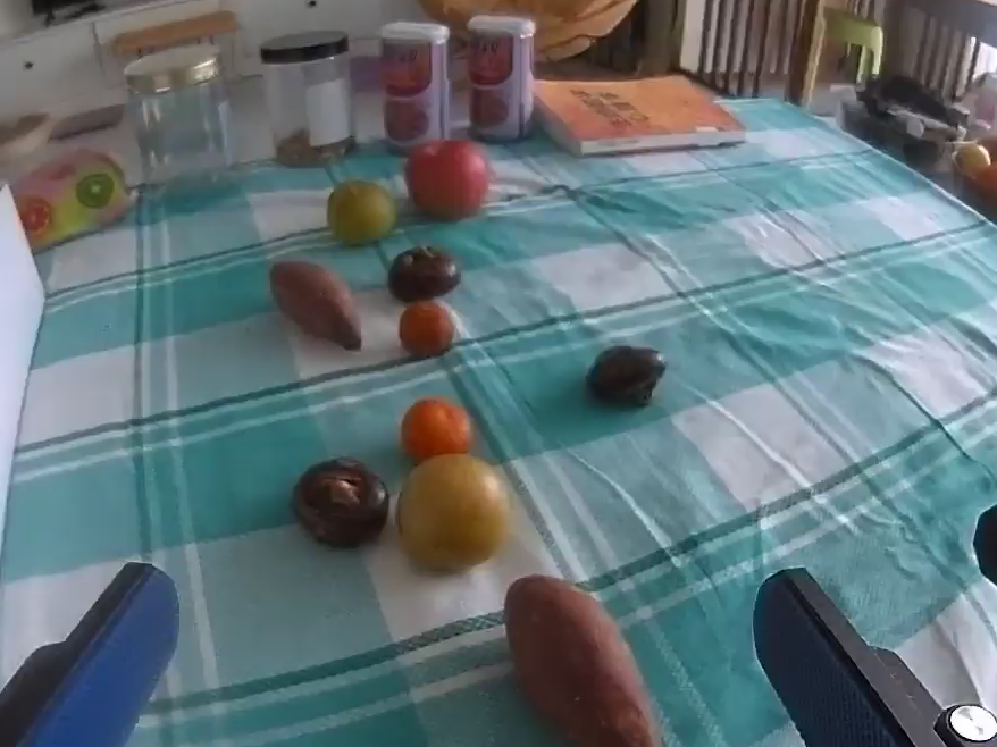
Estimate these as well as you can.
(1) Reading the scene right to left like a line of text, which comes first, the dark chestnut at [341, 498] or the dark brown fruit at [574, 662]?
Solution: the dark brown fruit
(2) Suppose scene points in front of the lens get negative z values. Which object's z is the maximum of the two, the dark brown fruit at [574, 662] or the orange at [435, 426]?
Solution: the dark brown fruit
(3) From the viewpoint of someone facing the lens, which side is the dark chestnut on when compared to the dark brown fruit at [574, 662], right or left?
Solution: right
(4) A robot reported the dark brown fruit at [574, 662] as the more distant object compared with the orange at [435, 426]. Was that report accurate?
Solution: no
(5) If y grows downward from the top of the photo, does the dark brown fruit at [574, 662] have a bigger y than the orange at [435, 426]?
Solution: yes
